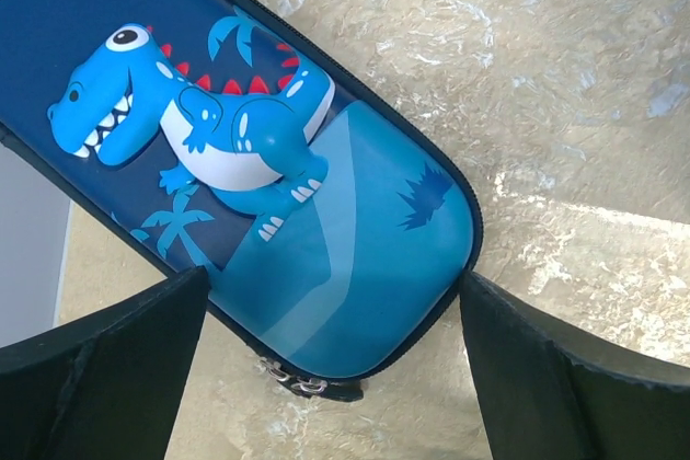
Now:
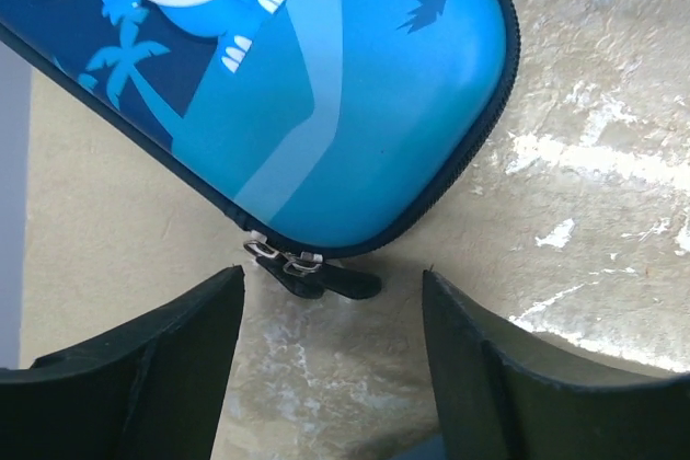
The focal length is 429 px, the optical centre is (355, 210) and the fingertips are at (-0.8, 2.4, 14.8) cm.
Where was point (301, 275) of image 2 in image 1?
[307, 393]
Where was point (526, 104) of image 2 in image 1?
[486, 259]
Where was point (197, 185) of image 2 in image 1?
[224, 319]
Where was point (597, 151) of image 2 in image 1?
[541, 299]
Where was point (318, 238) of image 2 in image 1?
[325, 371]
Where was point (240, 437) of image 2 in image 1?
out of view
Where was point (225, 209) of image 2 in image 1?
[246, 341]
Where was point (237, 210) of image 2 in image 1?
[258, 343]
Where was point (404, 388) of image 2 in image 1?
out of view
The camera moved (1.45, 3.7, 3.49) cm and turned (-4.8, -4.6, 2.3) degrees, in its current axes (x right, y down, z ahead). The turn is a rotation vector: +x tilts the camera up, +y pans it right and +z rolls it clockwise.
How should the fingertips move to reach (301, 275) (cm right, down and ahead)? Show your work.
Same point in image 1: (307, 393)
Lens distortion: small
Without the rotation = (307, 393) rotated by (4.8, 4.6, -2.3) degrees = (349, 352)
Disparity in y = 352 − 275 = 77 px
Pixels from centre = 352 − 210 = 142 px
Depth = (focal length × move down − pixels from centre × move ahead) / disparity = (429 × 3.7 − 142 × 3.49) / 77 = (1587.3 − 495.58) / 77 = 1091.72 / 77 = 14.2 cm
Right of the camera = (x − centre x) × depth / focal length = (301 − 355) × 14.2 / 429 = -1.8 cm
Down from the camera = (y − centre y) × depth / focal length = (275 − 210) × 14.2 / 429 = 2.2 cm
From the fingertips = (right, down, depth) − fingertips = (-1.8, 2.2, 14.2) − (-0.8, 2.4, 14.8) = (-1.0, -0.2, -0.6) cm
Between the fingers? yes
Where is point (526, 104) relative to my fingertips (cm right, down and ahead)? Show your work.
Same point in image 1: (486, 259)
Lens distortion: small
Without the rotation = (486, 259) rotated by (4.8, 4.6, -2.3) degrees = (525, 218)
Disparity in y = 218 − 104 = 114 px
Pixels from centre = 218 − 210 = 8 px
Depth = (focal length × move down − pixels from centre × move ahead) / disparity = (429 × 3.7 − 8 × 3.49) / 114 = (1587.3 − 27.92) / 114 = 1559.38 / 114 = 13.7 cm
Right of the camera = (x − centre x) × depth / focal length = (526 − 355) × 13.7 / 429 = 5.5 cm
Down from the camera = (y − centre y) × depth / focal length = (104 − 210) × 13.7 / 429 = -3.4 cm
From the fingertips = (right, down, depth) − fingertips = (5.5, -3.4, 13.7) − (-0.8, 2.4, 14.8) = (6.3, -5.8, -1.1) cm
Between the fingers? no
